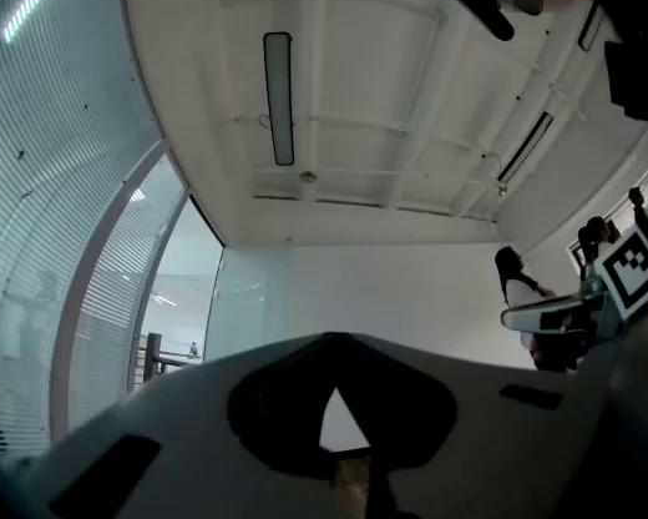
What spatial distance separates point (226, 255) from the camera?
2.11 meters

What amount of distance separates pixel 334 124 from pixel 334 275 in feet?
6.51

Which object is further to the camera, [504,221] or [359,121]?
[504,221]

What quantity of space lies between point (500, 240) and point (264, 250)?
15.016ft

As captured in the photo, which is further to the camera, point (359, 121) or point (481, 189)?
point (481, 189)

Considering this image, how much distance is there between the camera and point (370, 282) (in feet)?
7.72

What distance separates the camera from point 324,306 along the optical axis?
2192mm

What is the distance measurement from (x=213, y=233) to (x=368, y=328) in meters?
2.03

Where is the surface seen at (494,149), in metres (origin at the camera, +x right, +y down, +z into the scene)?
(2.655, -1.683, 1.962)

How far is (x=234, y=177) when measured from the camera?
89.85 inches

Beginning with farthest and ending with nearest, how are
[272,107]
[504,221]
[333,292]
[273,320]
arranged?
[504,221] → [333,292] → [273,320] → [272,107]

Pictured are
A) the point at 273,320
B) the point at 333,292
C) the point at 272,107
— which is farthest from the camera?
the point at 333,292

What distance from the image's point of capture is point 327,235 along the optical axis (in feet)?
9.51

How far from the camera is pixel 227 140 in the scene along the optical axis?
1.89m

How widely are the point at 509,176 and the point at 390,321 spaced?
273.8 centimetres

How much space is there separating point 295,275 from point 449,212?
128.02 inches

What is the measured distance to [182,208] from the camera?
1.32m

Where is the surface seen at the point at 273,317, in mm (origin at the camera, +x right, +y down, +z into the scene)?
(-485, 559, 1763)

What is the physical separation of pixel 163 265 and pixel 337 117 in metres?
3.40

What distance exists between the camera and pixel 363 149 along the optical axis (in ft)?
7.86

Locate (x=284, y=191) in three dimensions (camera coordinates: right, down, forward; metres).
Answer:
(-0.722, -1.218, 3.221)

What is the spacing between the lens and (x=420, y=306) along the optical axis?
2201 millimetres

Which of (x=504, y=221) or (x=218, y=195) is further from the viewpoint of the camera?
(x=504, y=221)
